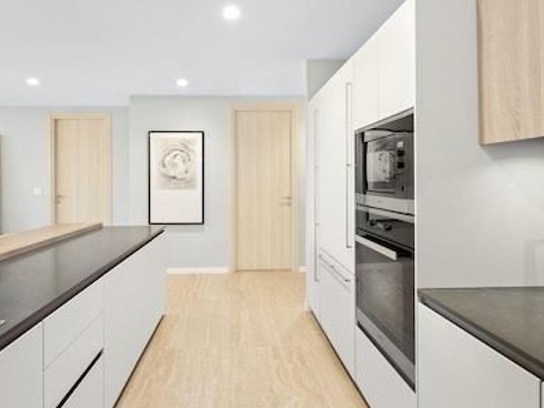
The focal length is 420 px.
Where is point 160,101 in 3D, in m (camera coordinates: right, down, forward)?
(-1.52, -1.40, 5.63)

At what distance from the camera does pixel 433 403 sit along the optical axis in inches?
61.4

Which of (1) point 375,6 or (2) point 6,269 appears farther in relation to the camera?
(1) point 375,6

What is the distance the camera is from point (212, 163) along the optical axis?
571 centimetres

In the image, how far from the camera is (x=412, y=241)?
1.72 meters

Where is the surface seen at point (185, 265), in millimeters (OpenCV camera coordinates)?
(-1178, 817, 5729)

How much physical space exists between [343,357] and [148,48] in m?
2.92

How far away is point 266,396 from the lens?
2.52m

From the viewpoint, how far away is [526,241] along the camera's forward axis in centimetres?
169

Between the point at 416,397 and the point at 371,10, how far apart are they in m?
2.38

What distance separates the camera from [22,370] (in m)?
1.19

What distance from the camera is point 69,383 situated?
159cm

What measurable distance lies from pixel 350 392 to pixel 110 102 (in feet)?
17.1

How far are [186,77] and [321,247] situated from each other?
2550 millimetres

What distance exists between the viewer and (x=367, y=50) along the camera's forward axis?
2198 mm

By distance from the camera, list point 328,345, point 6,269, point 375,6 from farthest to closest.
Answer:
point 328,345
point 375,6
point 6,269

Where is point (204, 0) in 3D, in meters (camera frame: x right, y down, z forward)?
(-0.43, -1.30, 2.63)

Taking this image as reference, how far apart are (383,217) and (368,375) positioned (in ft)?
2.82

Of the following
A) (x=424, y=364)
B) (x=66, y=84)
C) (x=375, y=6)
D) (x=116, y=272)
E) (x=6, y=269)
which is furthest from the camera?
(x=66, y=84)

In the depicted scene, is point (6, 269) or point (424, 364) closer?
point (424, 364)

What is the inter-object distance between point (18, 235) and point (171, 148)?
2.85 metres

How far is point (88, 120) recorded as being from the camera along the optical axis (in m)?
6.40
